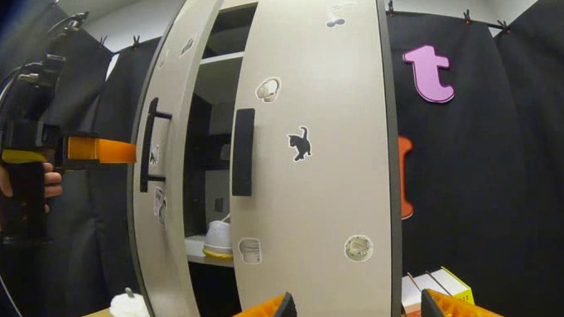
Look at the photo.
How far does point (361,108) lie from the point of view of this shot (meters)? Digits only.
0.386
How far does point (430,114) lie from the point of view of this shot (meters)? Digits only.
0.775
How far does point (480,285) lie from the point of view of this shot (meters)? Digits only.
0.582
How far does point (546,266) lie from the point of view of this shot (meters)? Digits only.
0.434
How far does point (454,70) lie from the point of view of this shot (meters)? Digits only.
0.784
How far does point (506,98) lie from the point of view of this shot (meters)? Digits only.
0.676
